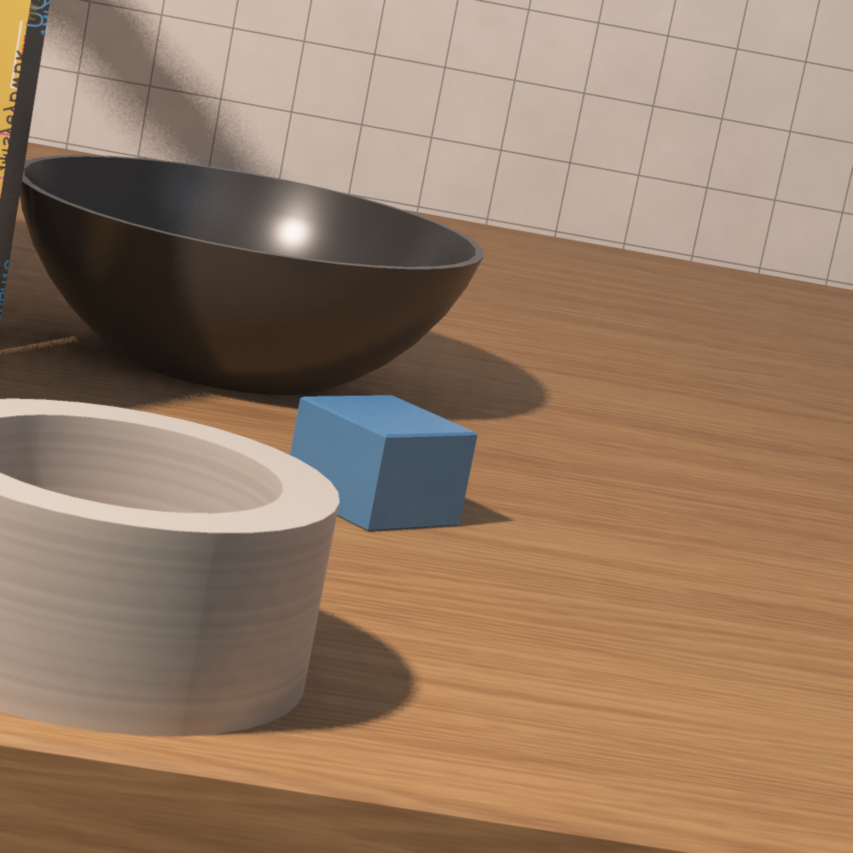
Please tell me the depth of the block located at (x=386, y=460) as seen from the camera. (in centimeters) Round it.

~78 centimetres.

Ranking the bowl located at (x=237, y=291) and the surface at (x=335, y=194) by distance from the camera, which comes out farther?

The surface at (x=335, y=194).

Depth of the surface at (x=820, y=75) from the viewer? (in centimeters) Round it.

~139 centimetres.

